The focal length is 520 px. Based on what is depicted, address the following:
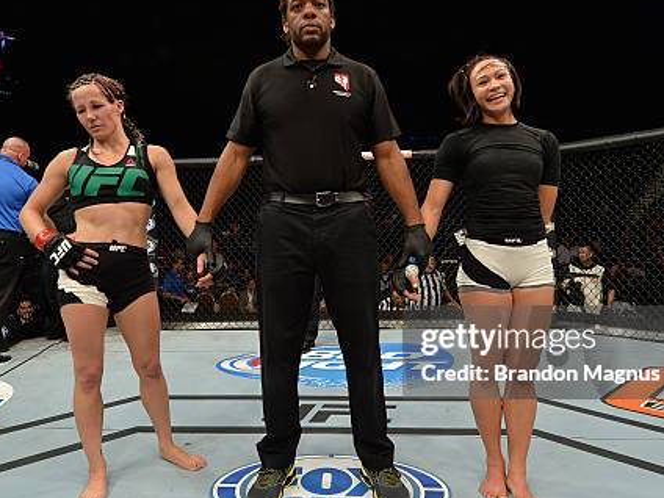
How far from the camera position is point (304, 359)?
3787 mm

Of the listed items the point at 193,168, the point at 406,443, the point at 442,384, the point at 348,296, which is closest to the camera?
the point at 348,296

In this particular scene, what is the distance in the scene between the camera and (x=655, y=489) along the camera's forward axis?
188 cm

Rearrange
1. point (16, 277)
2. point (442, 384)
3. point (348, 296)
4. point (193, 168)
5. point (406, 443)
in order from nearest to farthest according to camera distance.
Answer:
point (348, 296) < point (406, 443) < point (442, 384) < point (16, 277) < point (193, 168)

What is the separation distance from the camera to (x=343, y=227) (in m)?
1.75

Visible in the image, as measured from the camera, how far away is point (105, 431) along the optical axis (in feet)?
8.14

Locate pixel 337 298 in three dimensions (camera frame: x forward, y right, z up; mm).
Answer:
(1788, 17, -168)

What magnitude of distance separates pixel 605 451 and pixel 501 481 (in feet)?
2.13

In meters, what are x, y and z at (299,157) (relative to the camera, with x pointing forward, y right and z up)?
(1.74, -0.11, 0.31)

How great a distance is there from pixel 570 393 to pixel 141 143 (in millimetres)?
2626

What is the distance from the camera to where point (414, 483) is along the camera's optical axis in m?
1.94

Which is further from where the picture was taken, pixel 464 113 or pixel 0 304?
pixel 0 304

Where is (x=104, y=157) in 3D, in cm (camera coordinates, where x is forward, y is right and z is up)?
(198, -87, 35)

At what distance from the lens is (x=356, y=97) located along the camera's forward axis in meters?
1.78

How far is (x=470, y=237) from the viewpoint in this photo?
1.91 meters

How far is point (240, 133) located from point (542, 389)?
234 centimetres

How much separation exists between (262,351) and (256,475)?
1.76 feet

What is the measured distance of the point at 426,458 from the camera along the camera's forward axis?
217cm

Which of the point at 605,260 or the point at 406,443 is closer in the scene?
the point at 406,443

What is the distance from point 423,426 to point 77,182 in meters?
1.88

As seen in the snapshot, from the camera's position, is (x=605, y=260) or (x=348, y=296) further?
(x=605, y=260)

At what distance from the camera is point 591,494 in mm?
1844

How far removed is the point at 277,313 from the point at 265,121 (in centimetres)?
66
